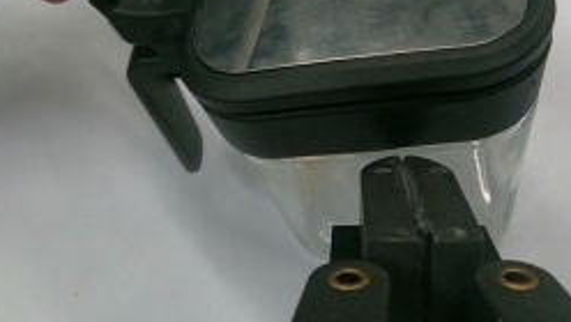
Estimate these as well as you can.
**How far off is the surface at (231, 313) from whoever took this picture?**
16.6 cm

**How far off is the surface at (300, 254) from whoever took this picture?**
17.0 cm

**How far off is the surface at (275, 215) from whoever took this picture?**
18.1 cm

**How far off is the surface at (493, 307) from whoever took this picture?**
6.2 cm

**How far off is the surface at (298, 102) from whoever took this picture?**
9.7 cm

**How far off is the surface at (496, 100) from whoever took this picture?**
9.1 cm

**The surface at (392, 127) — depth?**
10.1 cm

**How far are the surface at (275, 215) and the surface at (392, 127) from each other?**
8.8 cm

